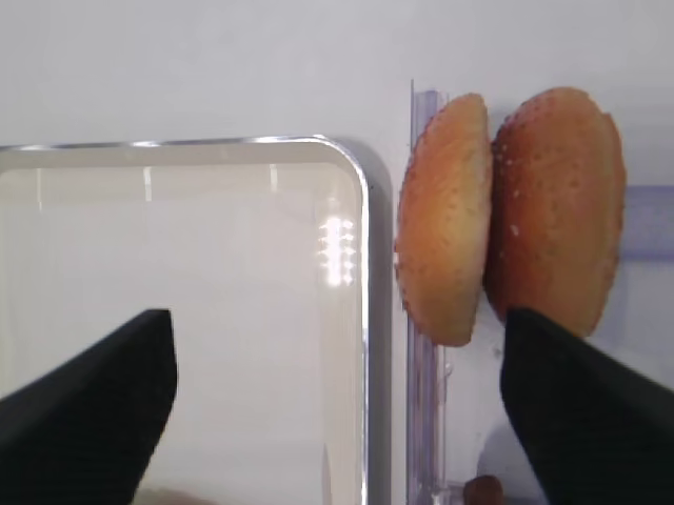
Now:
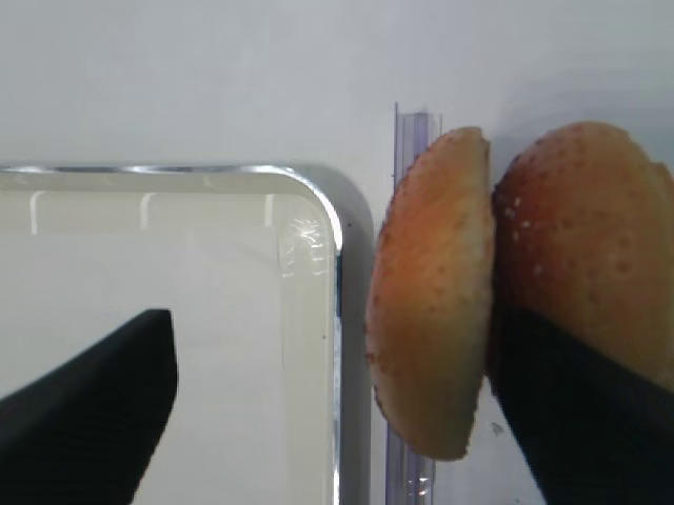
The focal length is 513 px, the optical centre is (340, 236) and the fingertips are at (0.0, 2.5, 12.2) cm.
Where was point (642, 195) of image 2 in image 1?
[592, 133]
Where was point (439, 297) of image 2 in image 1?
[453, 209]
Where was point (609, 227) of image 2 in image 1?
[566, 156]
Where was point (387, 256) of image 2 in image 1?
[412, 187]
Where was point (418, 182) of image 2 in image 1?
[435, 132]
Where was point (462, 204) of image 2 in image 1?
[469, 144]
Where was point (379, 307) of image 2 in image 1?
[408, 225]
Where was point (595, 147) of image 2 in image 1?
[561, 102]
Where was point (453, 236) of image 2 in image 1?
[463, 166]
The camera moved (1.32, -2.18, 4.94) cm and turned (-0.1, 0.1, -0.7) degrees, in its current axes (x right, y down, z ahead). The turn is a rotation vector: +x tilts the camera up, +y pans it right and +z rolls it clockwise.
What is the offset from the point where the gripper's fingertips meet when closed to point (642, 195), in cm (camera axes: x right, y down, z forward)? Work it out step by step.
Same point in image 1: (592, 133)
Lens distortion: small
Corrected for the turn = (592, 133) rotated by (0.1, -0.1, 0.7) degrees = (592, 135)
Shift in y = 135 - 195 = -60 px
Pixels from centre = 135 - 236 = -101 px
Depth = (focal length × move down - pixels from centre × move ahead) / shift = (513 × (-2.18) - (-101) × 4.94) / (-60) = (-1118.34 - (-498.94)) / (-60) = -619.4 / (-60) = 10.3 cm
Right of the camera = (x - centre x) × depth / focal length = (642 - 340) × 10.3 / 513 = 6.1 cm
Down from the camera = (y - centre y) × depth / focal length = (195 - 236) × 10.3 / 513 = -0.8 cm
From the fingertips = (right, down, depth) - fingertips = (6.1, -0.8, 10.3) - (0.0, 2.5, 12.2) = (6.1, -3.3, -1.9) cm
Would closing now pinch that exact spot? no
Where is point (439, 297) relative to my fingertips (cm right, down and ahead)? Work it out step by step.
Same point in image 1: (453, 209)
Lens distortion: small
Corrected for the turn = (453, 209) rotated by (0.1, -0.1, 0.7) degrees = (452, 209)
Shift in y = 209 - 297 = -88 px
Pixels from centre = 209 - 236 = -27 px
Depth = (focal length × move down - pixels from centre × move ahead) / shift = (513 × (-2.18) - (-27) × 4.94) / (-88) = (-1118.34 - (-133.38)) / (-88) = -984.96 / (-88) = 11.2 cm
Right of the camera = (x - centre x) × depth / focal length = (439 - 340) × 11.2 / 513 = 2.2 cm
Down from the camera = (y - centre y) × depth / focal length = (297 - 236) × 11.2 / 513 = 1.3 cm
From the fingertips = (right, down, depth) - fingertips = (2.2, 1.3, 11.2) - (0.0, 2.5, 12.2) = (2.2, -1.2, -1.0) cm
Would closing now pinch that exact spot? maybe
